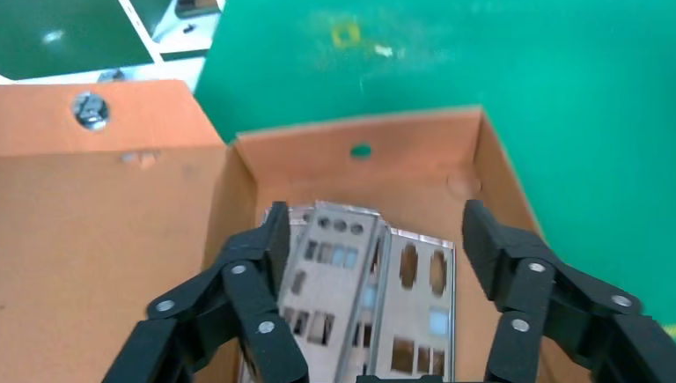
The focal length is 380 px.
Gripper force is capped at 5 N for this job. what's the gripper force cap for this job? The gripper force is capped at 5 N.
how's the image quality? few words Well lit, slightly soft
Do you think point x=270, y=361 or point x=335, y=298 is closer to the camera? point x=270, y=361
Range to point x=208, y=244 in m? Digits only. 0.224
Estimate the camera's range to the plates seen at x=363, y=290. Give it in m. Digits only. 0.219
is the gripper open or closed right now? The gripper is open, with its fingers spread apart.
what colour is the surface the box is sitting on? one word Green
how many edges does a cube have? A cube has 12 edges.
